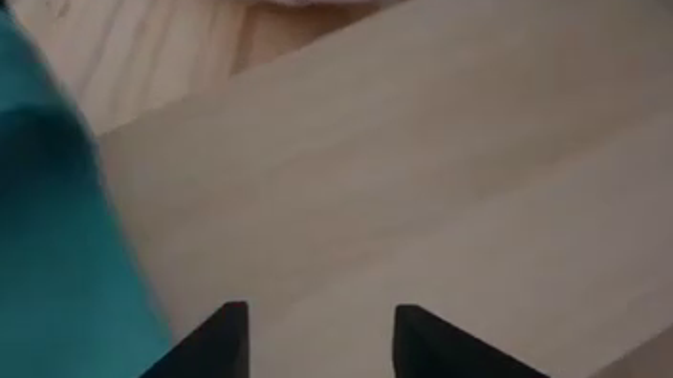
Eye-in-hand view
Approach-axis distance from fingertips to the shelf board at x=511, y=167, please. Answer: About 16.4 centimetres, forward only.
What's the lateral misalignment of the shelf board at x=511, y=167 relative to the jaws? Answer: Best guess: 9.6 centimetres right.
